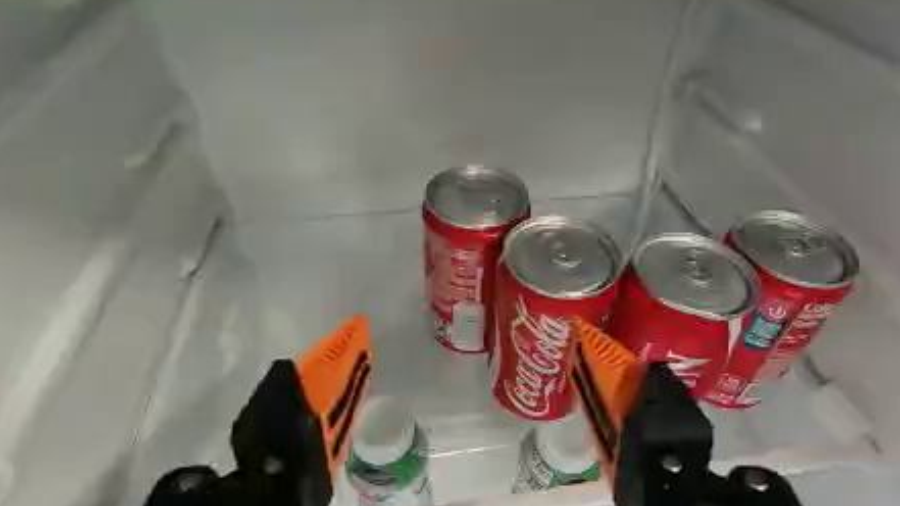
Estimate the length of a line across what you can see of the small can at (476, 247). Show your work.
Physical size ≈ 10.8 cm
Edges: (476, 166), (476, 351)
Size in the image = 351 - 166 = 185 px
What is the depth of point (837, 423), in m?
0.270
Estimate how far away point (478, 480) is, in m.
0.415
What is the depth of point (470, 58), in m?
0.360
